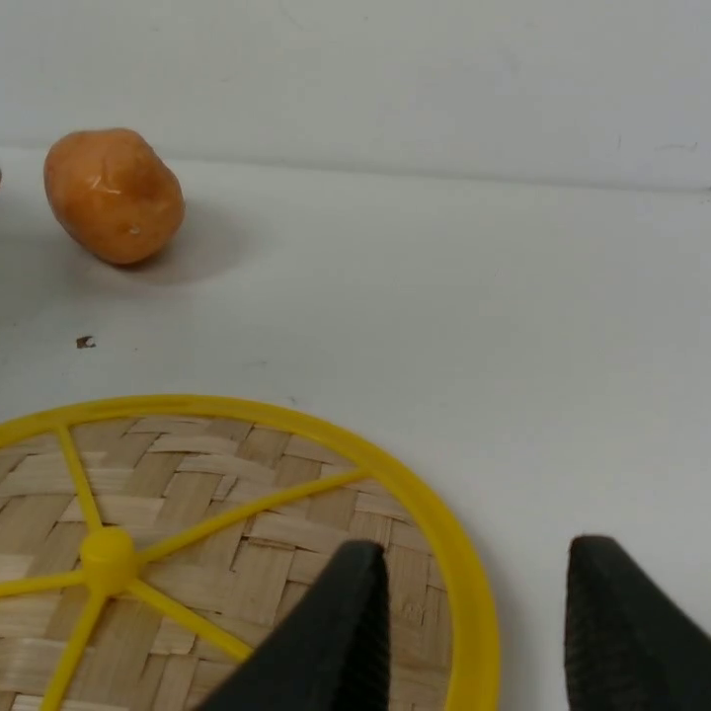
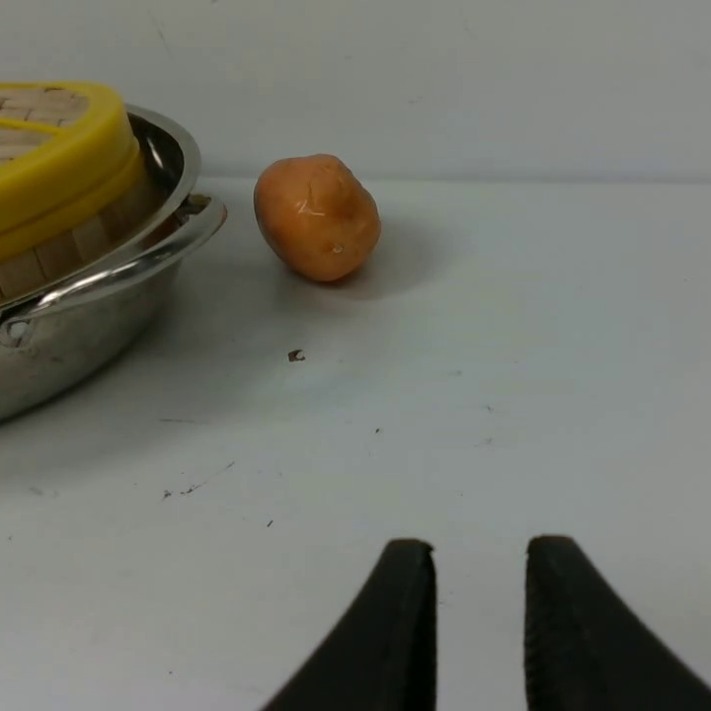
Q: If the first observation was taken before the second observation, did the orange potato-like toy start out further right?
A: no
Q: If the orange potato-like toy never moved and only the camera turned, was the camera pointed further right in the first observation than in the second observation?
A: yes
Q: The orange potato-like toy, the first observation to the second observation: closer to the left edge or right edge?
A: right edge
